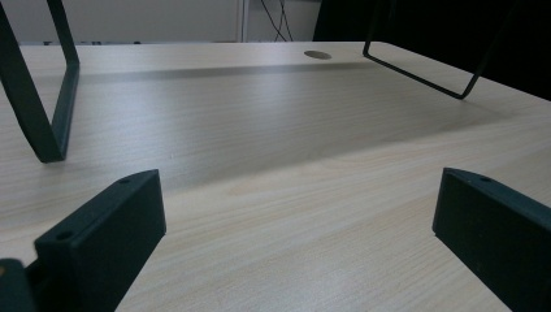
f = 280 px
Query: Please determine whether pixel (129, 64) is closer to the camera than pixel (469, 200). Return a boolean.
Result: false
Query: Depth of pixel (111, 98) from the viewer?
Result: 0.319 metres
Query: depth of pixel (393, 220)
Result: 0.212 metres
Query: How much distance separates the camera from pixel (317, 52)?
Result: 0.589 metres
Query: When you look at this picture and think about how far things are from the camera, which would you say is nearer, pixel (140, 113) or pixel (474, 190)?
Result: pixel (474, 190)
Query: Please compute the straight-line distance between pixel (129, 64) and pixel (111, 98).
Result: 0.118 metres
